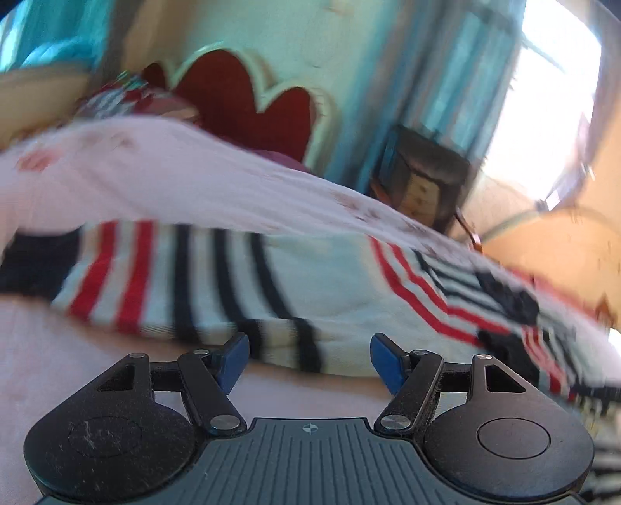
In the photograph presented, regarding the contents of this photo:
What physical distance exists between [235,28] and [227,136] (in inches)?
30.29

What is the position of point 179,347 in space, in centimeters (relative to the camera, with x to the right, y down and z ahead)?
(-8.3, 4.8, 16.4)

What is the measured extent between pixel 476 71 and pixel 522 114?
1.437 feet

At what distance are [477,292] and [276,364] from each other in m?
0.314

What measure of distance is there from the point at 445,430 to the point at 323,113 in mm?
1710

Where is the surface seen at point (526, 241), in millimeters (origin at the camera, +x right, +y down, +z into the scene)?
(1451, -193, 1565)

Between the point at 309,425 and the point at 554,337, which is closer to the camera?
the point at 309,425

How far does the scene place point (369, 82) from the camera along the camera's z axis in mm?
1301

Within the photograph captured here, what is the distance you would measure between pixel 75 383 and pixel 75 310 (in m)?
0.052

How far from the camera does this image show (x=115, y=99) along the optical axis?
1035 mm

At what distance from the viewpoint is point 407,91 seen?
1.271m

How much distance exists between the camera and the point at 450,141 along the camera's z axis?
1.367 m

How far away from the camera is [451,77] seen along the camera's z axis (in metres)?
1.198

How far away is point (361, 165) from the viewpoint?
1545 millimetres

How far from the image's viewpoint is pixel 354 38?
1264 millimetres

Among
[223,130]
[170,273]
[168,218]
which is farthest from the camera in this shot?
[223,130]

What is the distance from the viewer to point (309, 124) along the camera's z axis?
1528 millimetres

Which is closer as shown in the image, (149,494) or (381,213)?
(149,494)

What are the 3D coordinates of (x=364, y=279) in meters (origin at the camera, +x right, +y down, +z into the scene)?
(0.051, 0.009, 0.280)

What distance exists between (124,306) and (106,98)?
1.576 meters

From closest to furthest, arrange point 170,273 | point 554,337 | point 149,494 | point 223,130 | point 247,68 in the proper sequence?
1. point 149,494
2. point 170,273
3. point 554,337
4. point 247,68
5. point 223,130

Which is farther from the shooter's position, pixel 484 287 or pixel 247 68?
pixel 247 68

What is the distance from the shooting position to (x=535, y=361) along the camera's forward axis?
0.274 m
